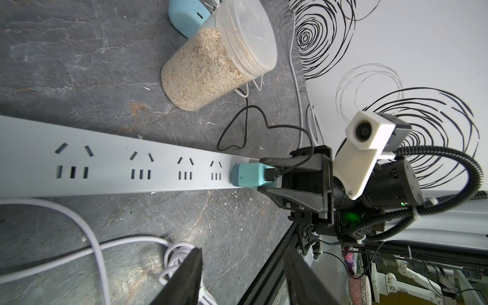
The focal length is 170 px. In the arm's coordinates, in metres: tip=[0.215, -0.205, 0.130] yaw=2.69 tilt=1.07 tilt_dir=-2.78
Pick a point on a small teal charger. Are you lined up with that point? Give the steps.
Small teal charger: pixel (188, 13)
Going straight down, the gripper lands at: (147, 226)
Offset right in the image ≈ 0.009 m
Offset up in the image ≈ 0.230 m
Image right, in the arm's axes = (cos(yaw), sin(yaw)) = (cos(2.69), sin(2.69)) = (-0.900, 0.436)
Image up, in the arm's axes = (-sin(yaw), cos(yaw)) = (-0.436, -0.900)
Move = offset right × image right + offset up × image up = 0.009 × (-0.900, 0.436) + 0.230 × (-0.436, -0.900) = (-0.108, -0.203) m
Target = tip + move = (0.215, -0.205) + (-0.108, -0.203) = (0.107, -0.408) m
Length of the move = √((-0.108)² + (-0.203)²) = 0.230 m
Lined up (within 0.02 m)? 0.230 ≥ 0.02, so no
